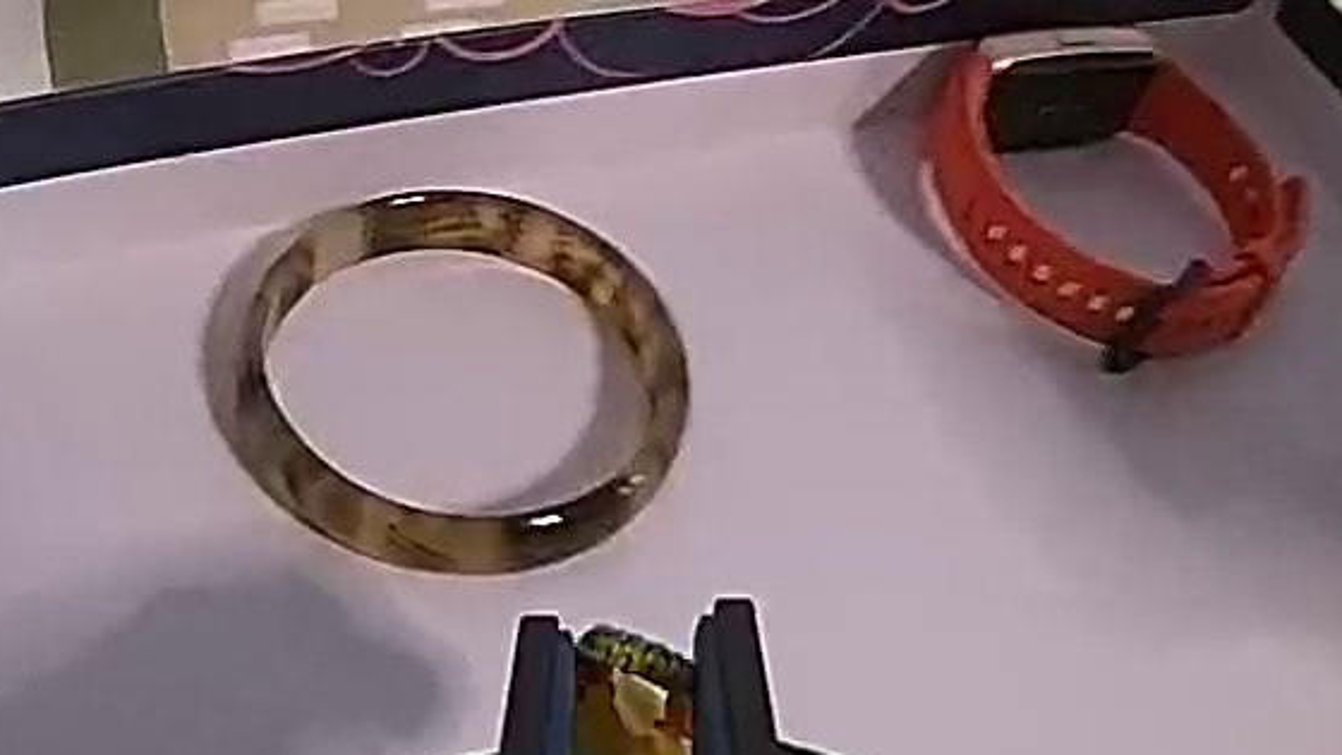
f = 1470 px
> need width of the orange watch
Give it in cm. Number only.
6.6
